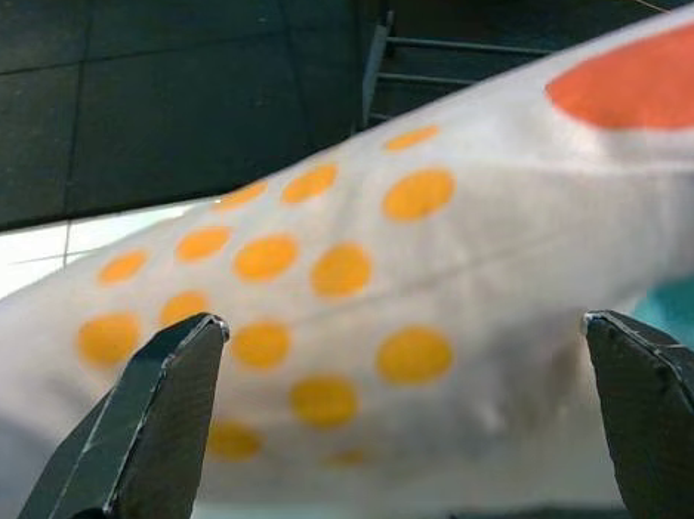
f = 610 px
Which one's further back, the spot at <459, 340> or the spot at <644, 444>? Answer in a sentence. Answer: The spot at <459, 340> is the more distant one.
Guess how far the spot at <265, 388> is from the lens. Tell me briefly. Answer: 0.139 metres, roughly.
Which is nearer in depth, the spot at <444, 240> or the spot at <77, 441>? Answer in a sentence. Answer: The nearer one is the spot at <77, 441>.
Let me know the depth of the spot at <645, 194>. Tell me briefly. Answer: Roughly 0.120 metres from the viewpoint.
